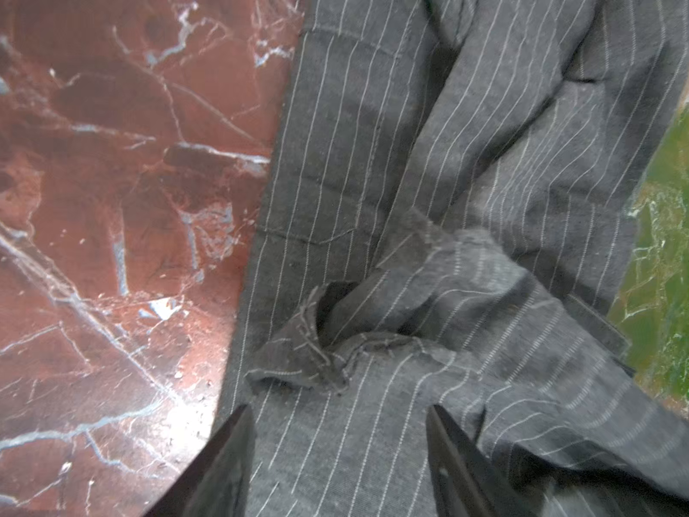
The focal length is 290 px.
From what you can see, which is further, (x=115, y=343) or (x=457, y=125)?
(x=457, y=125)

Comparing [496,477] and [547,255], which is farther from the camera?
[547,255]

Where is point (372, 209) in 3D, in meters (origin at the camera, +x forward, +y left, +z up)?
(0.159, -0.015, 0.025)

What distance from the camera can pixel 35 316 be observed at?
12.3 cm

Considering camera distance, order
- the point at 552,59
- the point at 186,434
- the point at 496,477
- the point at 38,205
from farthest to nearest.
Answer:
the point at 552,59
the point at 186,434
the point at 38,205
the point at 496,477

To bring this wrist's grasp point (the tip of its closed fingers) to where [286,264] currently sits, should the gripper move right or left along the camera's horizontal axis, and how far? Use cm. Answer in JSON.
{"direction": "left", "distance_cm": 2.8}

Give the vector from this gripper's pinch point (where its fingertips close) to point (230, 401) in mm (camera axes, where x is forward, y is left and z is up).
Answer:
(56, 58, -19)

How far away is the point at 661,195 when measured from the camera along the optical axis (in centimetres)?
26.6

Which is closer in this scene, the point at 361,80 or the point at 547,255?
the point at 361,80

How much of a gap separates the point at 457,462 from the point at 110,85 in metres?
0.181

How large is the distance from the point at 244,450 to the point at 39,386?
0.369 feet

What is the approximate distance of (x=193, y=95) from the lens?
0.135 m

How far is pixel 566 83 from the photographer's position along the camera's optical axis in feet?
0.567

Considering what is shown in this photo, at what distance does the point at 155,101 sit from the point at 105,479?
0.168m

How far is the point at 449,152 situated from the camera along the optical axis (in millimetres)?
170

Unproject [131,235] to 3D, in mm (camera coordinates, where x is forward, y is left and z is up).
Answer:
(132, 98, 10)

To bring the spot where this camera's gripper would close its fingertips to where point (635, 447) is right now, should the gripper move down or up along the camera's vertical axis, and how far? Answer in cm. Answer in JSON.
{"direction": "down", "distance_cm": 3.0}

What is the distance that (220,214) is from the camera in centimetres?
14.4

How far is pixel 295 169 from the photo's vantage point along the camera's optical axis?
143 mm

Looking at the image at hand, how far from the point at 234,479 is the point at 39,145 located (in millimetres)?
144

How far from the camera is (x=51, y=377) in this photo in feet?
0.417

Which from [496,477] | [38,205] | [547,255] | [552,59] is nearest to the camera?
[496,477]

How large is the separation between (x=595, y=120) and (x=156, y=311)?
27.5 centimetres

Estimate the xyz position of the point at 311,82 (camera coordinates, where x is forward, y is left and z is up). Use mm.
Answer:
(141, 16, 81)

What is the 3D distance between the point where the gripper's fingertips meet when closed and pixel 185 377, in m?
0.094

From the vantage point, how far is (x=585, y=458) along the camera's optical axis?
151 millimetres

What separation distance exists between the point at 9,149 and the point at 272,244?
110mm
